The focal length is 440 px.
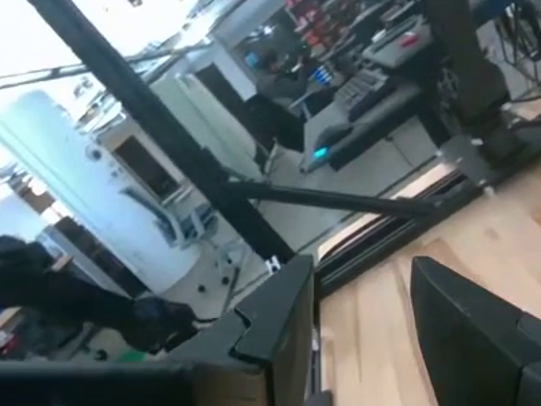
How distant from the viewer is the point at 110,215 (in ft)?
14.24

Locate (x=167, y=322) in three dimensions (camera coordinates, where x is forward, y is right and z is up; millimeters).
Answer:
(766, -171, -201)

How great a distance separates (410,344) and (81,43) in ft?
1.79

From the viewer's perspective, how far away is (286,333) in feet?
0.22

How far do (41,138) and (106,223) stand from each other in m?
0.95

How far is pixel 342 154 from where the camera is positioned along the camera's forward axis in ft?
3.66

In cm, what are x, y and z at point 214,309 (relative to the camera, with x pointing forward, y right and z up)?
(355.7, -43.1, -83.5)

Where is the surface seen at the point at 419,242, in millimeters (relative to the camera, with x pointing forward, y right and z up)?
(627, 219, -58)

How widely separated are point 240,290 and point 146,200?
4.888ft

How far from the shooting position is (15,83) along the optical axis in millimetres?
3956

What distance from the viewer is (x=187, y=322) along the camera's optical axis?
2.595 feet

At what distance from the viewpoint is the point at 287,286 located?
0.09m

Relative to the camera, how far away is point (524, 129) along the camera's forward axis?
1.996 ft

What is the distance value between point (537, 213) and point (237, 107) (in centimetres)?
416.8

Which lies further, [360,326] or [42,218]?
[42,218]

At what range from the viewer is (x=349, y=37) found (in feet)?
12.99

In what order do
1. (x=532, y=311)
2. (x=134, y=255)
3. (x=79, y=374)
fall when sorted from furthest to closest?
(x=134, y=255) > (x=532, y=311) > (x=79, y=374)

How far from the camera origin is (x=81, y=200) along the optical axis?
4.26 m

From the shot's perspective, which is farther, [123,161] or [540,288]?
[123,161]

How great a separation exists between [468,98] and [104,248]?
438.1cm

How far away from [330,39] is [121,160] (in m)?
2.31

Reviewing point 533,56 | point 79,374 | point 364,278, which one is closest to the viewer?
point 79,374

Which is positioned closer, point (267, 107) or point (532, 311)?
point (532, 311)
